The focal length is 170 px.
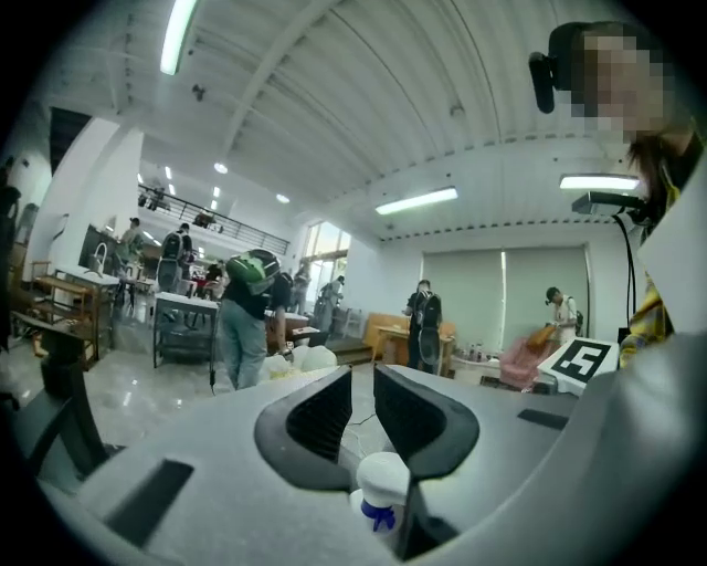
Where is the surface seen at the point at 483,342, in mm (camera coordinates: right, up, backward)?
(2378, -1152, -2745)

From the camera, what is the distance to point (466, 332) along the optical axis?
9.813 ft

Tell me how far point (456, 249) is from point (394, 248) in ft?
5.10

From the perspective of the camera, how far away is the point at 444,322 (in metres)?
3.32

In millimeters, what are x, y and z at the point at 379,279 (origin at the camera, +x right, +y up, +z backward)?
(481, 110, -4413)

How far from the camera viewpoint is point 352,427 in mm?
1197

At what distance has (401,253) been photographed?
4.16m

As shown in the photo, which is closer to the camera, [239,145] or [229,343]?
[229,343]

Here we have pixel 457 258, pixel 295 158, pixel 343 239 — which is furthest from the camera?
pixel 343 239

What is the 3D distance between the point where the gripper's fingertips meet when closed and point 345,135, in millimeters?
2336

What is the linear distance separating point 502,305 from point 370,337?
2962 millimetres

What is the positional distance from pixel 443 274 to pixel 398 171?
7.937ft

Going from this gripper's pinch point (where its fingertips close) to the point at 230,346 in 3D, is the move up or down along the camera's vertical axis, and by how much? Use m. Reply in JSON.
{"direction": "down", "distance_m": 0.472}

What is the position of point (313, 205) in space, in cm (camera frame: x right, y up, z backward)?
(-89.6, 145.7, -287.8)

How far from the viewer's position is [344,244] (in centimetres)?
515.0

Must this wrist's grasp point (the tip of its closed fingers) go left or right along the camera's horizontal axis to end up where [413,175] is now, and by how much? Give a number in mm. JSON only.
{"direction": "right", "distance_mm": 708}

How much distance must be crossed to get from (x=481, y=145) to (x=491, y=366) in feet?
10.63

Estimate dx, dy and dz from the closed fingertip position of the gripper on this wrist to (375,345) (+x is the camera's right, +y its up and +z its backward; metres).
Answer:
(0.312, -1.409, -3.668)

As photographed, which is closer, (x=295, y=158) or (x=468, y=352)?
(x=295, y=158)

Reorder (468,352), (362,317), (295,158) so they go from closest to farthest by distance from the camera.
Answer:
(295,158)
(468,352)
(362,317)

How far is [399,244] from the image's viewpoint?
4.24m

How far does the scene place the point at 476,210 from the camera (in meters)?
2.45

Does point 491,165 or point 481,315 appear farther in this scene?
point 481,315

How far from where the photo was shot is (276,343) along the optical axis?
6.759ft

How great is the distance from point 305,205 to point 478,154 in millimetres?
2756

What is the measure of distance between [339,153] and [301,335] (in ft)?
8.00

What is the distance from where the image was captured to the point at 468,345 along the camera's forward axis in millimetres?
2871
